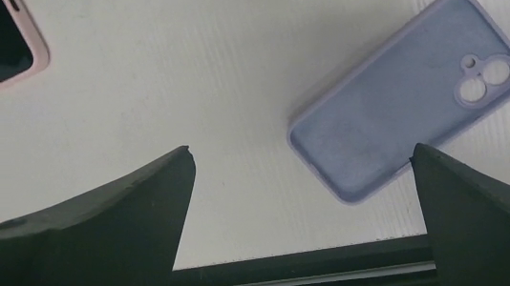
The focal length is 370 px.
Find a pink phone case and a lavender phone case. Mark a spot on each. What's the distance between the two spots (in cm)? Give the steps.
Pink phone case: at (22, 17), depth ≈ 27.8 cm
Lavender phone case: at (399, 101), depth ≈ 24.9 cm
Difference across the image ≈ 28.3 cm
Depth difference = 27.8 − 24.9 = 2.9 cm
Distance = √(difference across the image² + depth difference²) = √(28.3² + 2.9²) = 28.4 cm
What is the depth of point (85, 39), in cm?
28.1
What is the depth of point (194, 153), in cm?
29.1
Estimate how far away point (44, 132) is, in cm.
31.3
